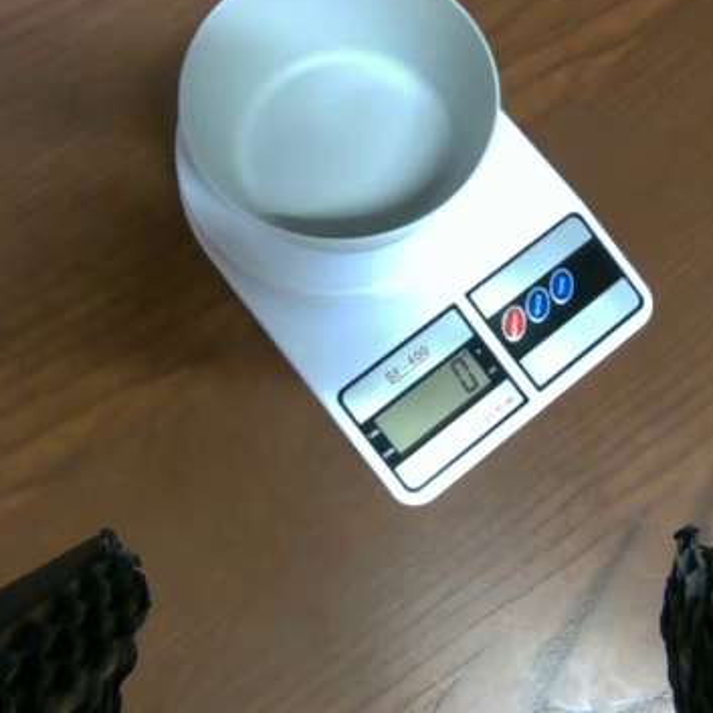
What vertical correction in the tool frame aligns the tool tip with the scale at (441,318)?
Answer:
down 45mm
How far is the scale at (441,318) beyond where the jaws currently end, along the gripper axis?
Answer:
200mm
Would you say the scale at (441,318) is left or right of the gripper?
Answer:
right
